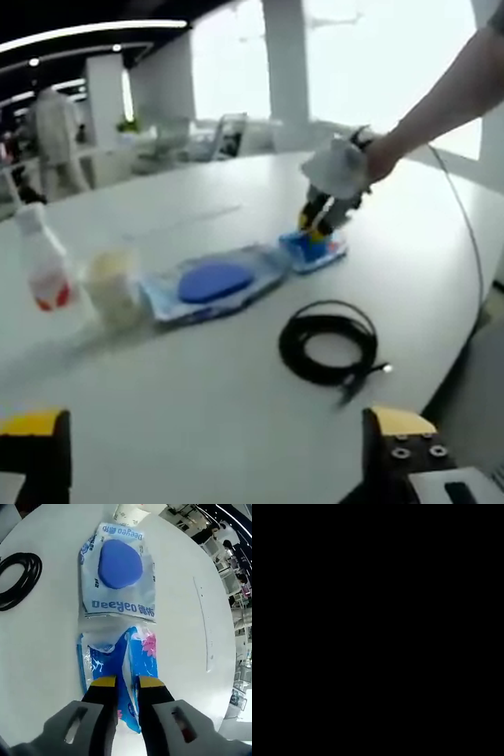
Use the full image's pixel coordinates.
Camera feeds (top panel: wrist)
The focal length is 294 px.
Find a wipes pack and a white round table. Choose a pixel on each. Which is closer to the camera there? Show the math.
Wipes pack: at (208, 285), depth ~ 40.2 cm
White round table: at (174, 419), depth ~ 24.7 cm
Compare the depths: 24.7 < 40.2
Closer to the camera: white round table
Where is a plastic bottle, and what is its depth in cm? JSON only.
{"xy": [45, 269], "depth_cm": 27.0}
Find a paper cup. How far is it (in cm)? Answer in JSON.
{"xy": [114, 287], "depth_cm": 31.3}
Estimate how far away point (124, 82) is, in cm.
467.2
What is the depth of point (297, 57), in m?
2.217
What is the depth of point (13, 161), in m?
2.389
